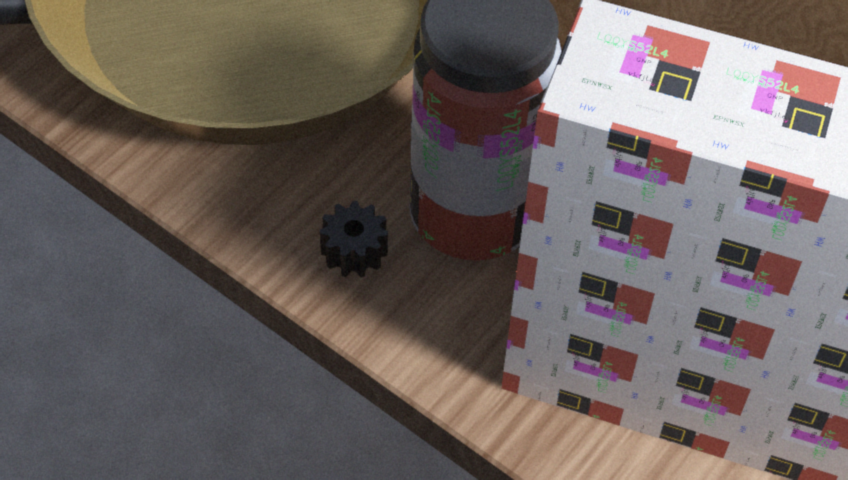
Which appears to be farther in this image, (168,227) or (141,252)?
(141,252)

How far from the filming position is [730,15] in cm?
70.8

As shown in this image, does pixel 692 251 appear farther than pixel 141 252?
No

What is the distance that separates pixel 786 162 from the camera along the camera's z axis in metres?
0.571

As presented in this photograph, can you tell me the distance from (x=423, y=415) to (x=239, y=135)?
174 mm

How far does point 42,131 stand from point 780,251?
0.416 meters

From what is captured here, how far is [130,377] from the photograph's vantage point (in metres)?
1.802

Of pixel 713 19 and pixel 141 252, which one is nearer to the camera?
pixel 713 19

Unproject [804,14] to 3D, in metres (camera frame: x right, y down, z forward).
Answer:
(0.162, -0.096, 0.677)

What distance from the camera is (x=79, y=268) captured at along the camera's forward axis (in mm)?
1882

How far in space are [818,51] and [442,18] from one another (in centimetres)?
16.3

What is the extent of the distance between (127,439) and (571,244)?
1.201 m

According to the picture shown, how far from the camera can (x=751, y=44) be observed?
23.71 inches

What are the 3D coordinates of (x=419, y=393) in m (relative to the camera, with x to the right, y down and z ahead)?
(-0.002, 0.073, 0.756)

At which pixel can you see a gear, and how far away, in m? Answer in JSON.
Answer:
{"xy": [354, 239], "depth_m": 0.782}

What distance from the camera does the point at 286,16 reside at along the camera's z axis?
88.2 centimetres

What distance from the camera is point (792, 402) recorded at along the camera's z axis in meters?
0.681

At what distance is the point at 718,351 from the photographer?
66.9cm
